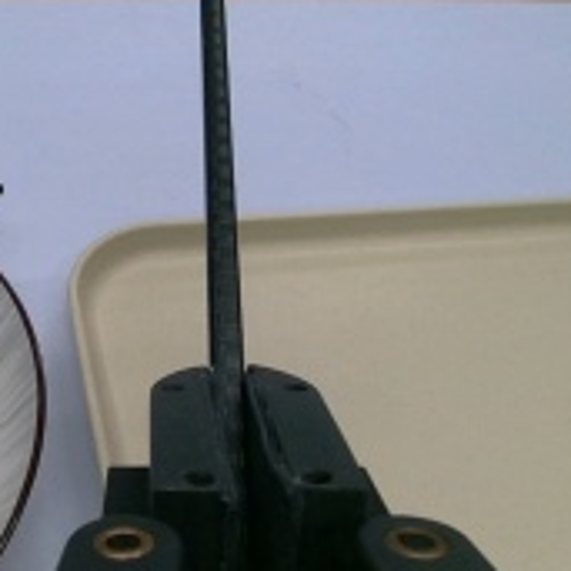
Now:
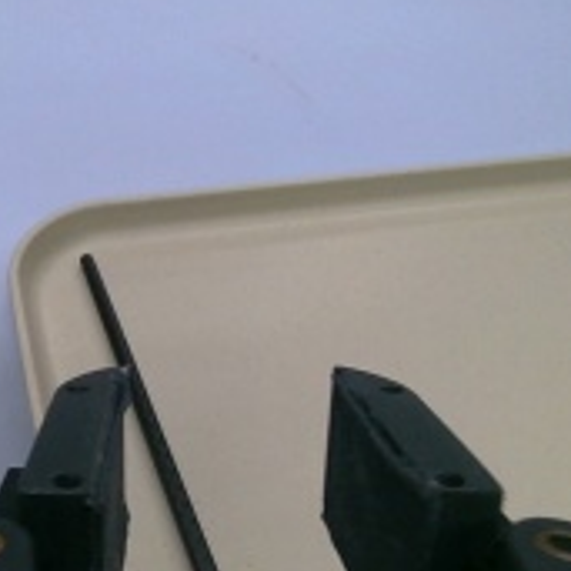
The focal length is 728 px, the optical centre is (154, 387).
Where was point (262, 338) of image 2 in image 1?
[304, 361]
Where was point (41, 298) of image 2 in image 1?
[98, 309]
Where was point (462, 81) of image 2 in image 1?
[498, 117]
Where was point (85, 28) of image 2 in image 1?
[136, 46]
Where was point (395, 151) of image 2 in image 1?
[432, 183]
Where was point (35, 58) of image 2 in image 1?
[88, 74]
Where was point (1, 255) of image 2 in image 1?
[58, 267]
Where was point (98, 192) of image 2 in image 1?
[149, 209]
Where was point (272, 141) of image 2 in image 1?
[314, 168]
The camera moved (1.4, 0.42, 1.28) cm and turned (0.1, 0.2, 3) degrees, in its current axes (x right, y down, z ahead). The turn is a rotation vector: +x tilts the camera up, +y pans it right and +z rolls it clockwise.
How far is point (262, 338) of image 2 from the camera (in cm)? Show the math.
Same point in image 1: (304, 361)
Lens distortion: small
With the camera's turn undone = (304, 361) rotated by (-0.1, -0.2, -3) degrees = (300, 355)
Parallax in x = 300 − 262 = 38 px
Pixels from centre = 300 − 154 = 146 px
Depth = (focal length × move right − pixels from centre × move ahead) ÷ parallax = (728 × 1.4 − 146 × 1.28) ÷ 38 = (1019.2 − 186.88) ÷ 38 = 832.32 ÷ 38 = 21.9 cm
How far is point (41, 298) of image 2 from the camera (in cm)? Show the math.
Same point in image 1: (98, 309)
Lens distortion: small
With the camera's turn undone = (98, 309) rotated by (-0.1, -0.2, -3) degrees = (91, 313)
Parallax in x = 91 − 41 = 50 px
Pixels from centre = 91 − 154 = -63 px
Depth = (focal length × move right − pixels from centre × move ahead) ÷ parallax = (728 × 1.4 − (-63) × 1.28) ÷ 50 = (1019.2 − (-80.64)) ÷ 50 = 1099.84 ÷ 50 = 22.0 cm
